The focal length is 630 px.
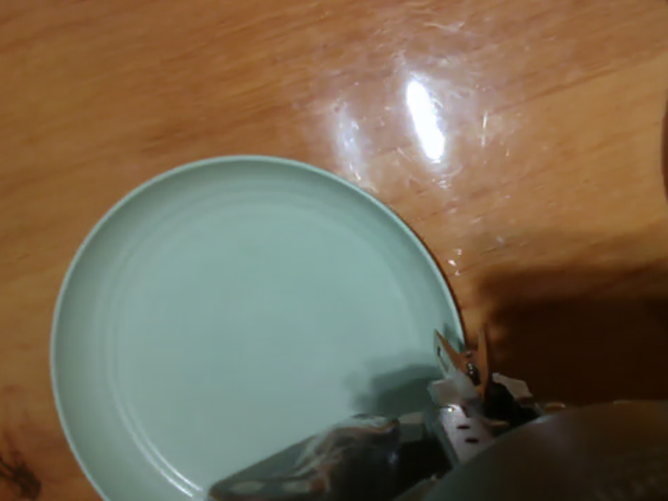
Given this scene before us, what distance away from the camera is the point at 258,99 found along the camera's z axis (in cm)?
29.2

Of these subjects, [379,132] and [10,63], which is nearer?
[379,132]

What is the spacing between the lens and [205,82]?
297 mm

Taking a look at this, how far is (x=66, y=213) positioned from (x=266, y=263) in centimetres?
10.6

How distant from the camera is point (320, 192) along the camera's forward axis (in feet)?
0.906

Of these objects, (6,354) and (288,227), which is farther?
(6,354)

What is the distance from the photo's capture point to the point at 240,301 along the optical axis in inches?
11.68

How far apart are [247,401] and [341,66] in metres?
0.161

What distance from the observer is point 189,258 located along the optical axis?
0.300 m

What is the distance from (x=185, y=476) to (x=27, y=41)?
0.734ft

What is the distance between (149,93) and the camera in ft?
0.997

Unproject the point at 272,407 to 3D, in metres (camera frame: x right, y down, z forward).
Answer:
(-0.029, 0.073, 0.297)

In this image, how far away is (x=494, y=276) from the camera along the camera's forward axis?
273 millimetres

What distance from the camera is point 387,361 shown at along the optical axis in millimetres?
282

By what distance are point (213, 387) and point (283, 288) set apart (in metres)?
0.059

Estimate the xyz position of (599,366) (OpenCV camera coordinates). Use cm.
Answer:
(11.4, 5.0, 26.6)

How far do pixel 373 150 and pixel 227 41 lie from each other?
85mm

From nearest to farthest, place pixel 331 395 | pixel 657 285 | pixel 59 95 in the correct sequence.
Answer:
pixel 657 285 → pixel 331 395 → pixel 59 95

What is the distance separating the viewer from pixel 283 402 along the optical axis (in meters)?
0.295

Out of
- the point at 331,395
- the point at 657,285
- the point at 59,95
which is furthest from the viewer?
the point at 59,95

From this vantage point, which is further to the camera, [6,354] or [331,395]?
[6,354]

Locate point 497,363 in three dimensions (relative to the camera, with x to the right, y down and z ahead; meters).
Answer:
(0.072, 0.050, 0.276)

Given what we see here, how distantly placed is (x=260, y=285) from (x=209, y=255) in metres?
0.028
